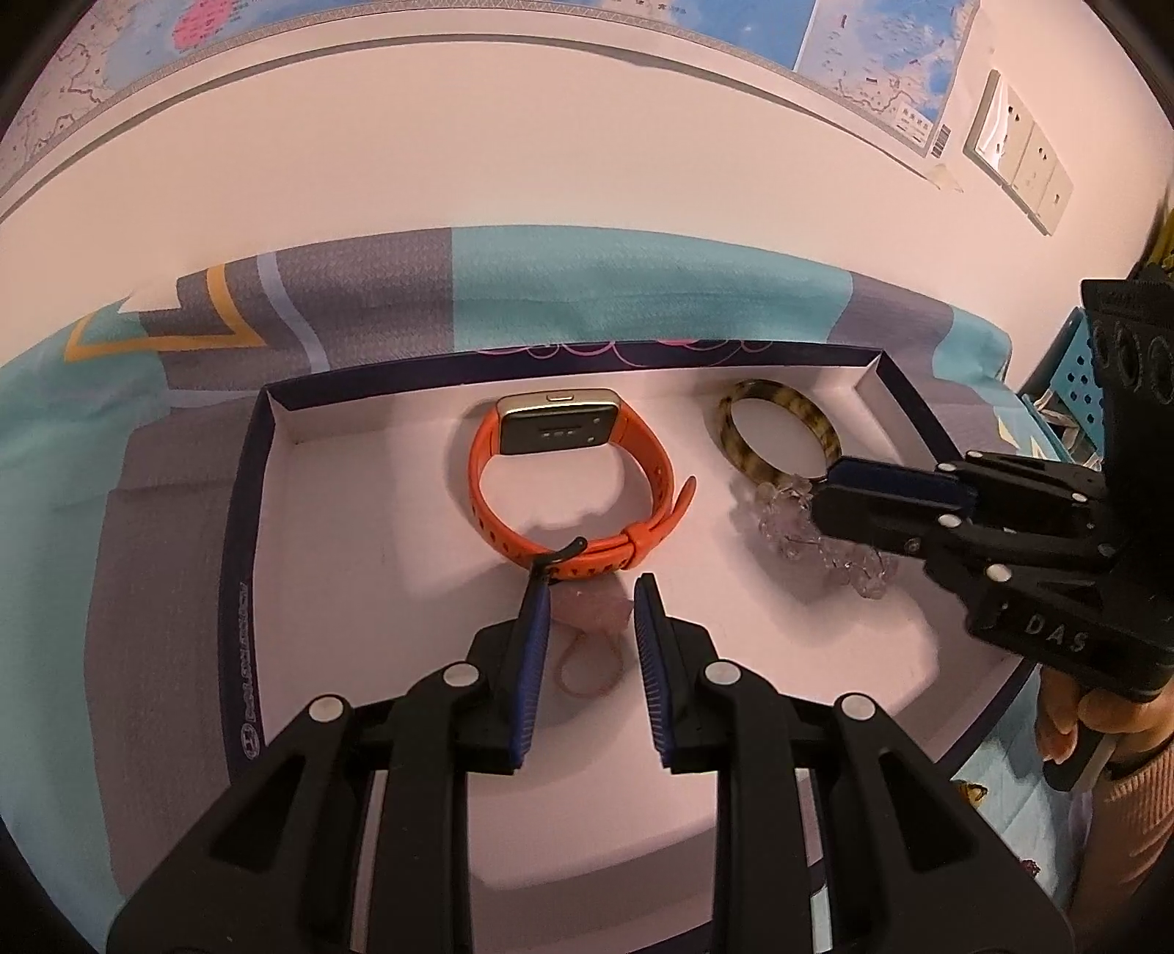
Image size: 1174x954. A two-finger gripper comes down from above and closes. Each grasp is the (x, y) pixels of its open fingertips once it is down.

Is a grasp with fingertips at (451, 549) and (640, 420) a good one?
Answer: Yes

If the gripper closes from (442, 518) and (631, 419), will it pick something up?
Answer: Yes

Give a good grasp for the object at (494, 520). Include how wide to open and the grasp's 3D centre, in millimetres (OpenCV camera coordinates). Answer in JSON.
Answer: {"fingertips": [[449, 458], [707, 528]], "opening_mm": 90, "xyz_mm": [-4, 6, 148]}

